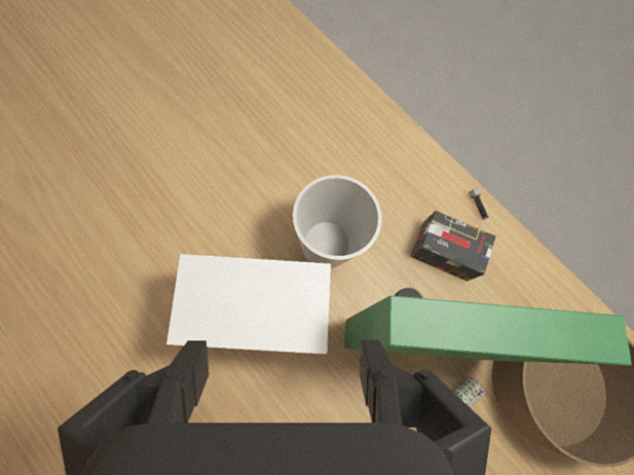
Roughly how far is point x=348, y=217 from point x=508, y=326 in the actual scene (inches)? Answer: 8.2
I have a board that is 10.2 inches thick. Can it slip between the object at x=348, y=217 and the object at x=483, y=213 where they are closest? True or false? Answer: False
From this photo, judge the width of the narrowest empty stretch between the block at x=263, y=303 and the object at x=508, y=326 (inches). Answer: 1.1
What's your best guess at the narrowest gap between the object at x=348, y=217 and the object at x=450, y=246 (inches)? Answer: 2.4
